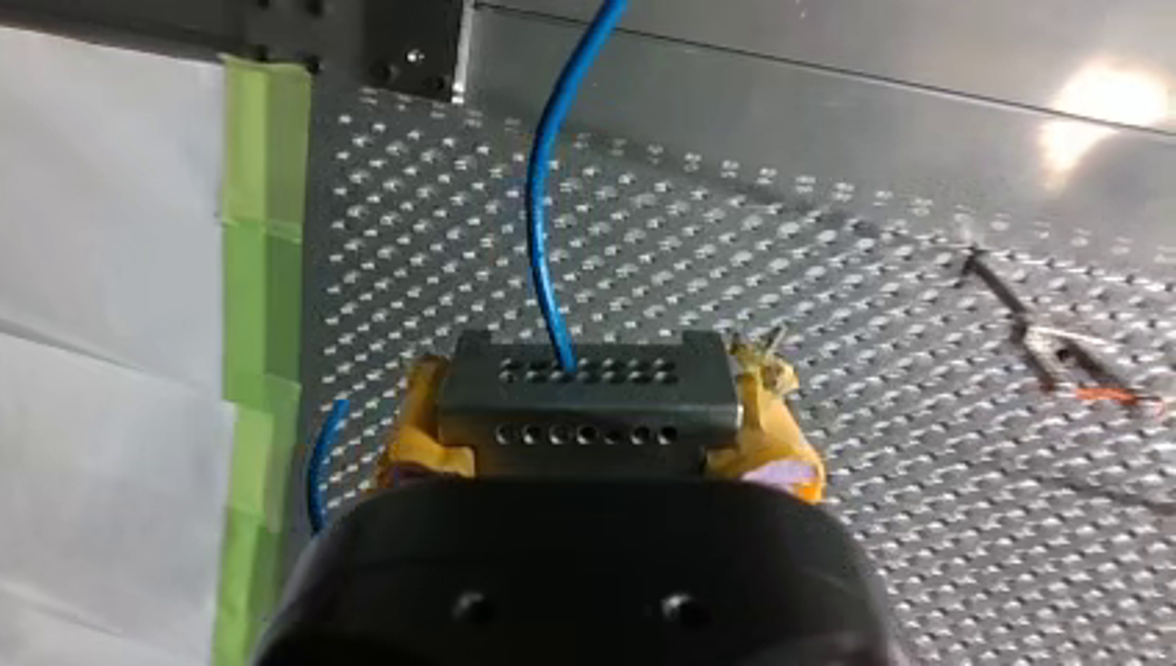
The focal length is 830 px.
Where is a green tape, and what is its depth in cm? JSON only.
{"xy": [259, 209], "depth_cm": 48.5}
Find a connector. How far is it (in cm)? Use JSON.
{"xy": [589, 398], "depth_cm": 12.0}
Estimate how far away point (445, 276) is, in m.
0.483
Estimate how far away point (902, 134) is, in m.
0.416
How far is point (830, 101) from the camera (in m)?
0.415
